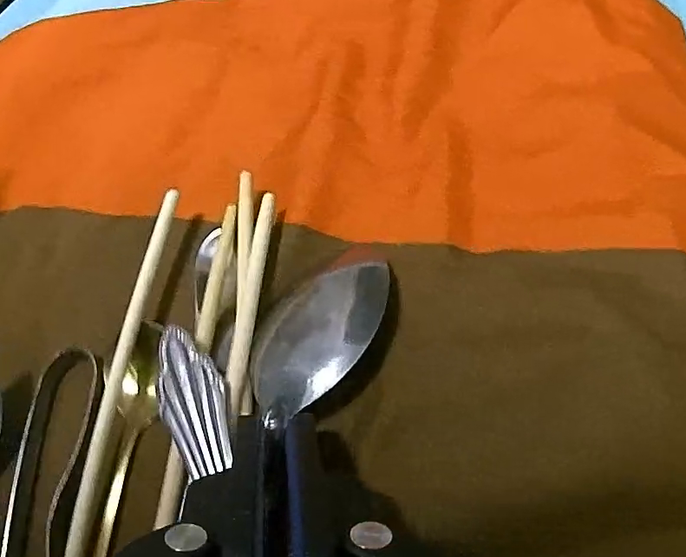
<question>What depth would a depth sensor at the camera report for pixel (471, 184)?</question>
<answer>~16.8 cm</answer>
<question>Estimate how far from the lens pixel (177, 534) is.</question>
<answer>~7.4 cm</answer>
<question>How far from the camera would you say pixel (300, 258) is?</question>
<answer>~16.2 cm</answer>
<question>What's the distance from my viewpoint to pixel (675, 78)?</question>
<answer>~17.9 cm</answer>
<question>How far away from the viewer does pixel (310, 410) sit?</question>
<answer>~13.7 cm</answer>
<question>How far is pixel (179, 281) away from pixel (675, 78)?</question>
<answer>~21.1 cm</answer>
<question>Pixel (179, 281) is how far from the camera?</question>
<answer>~16.9 cm</answer>
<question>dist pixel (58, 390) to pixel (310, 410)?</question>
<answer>~8.7 cm</answer>
